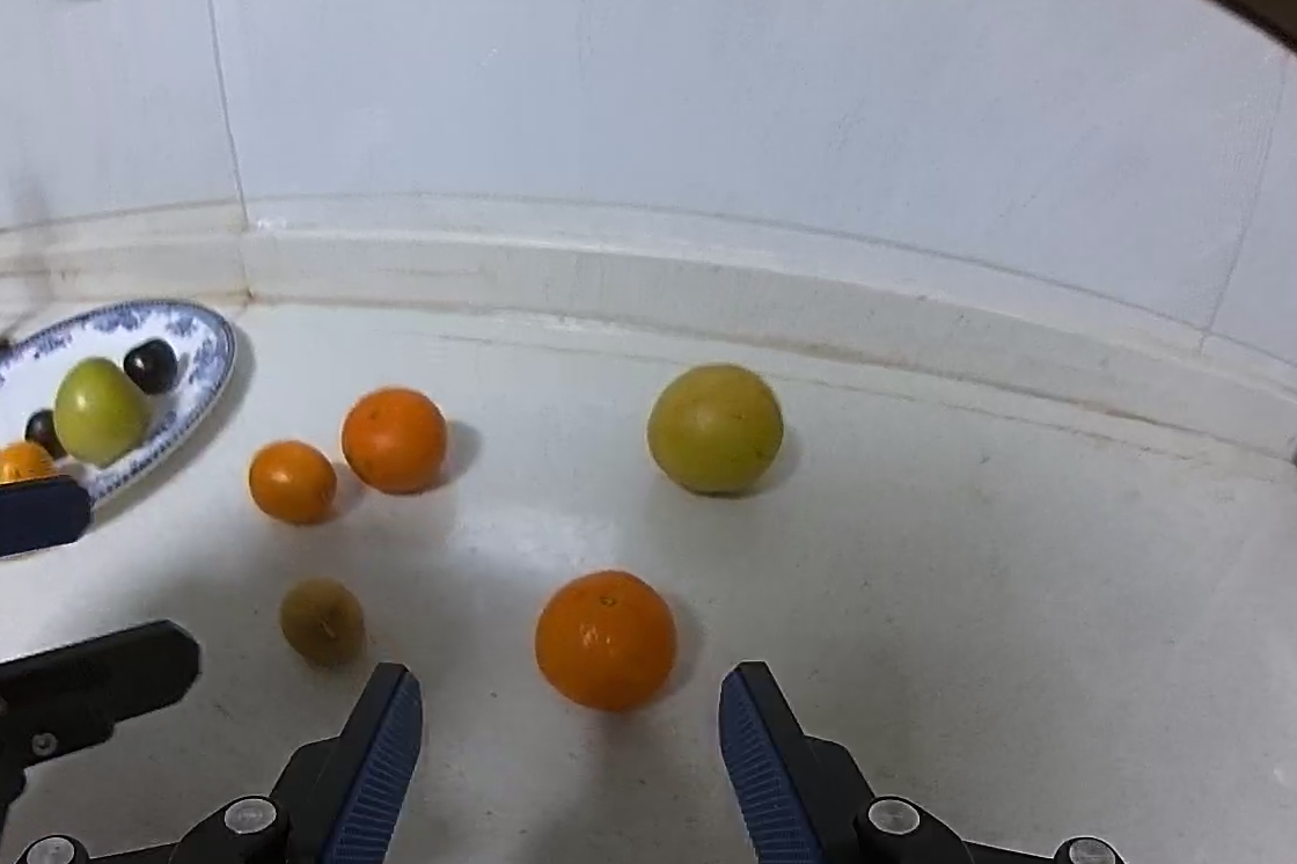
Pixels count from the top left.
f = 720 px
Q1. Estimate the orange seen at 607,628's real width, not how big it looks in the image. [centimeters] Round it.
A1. I'd say 4 centimeters.

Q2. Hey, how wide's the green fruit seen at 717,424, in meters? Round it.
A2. About 0.05 meters.

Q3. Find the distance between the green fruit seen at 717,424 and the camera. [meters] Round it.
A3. 0.25 meters or so.

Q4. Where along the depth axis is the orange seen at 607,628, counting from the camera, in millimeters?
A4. It's roughly 190 millimeters from the lens.

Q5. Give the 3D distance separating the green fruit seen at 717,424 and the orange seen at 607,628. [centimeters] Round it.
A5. roughly 9 centimeters

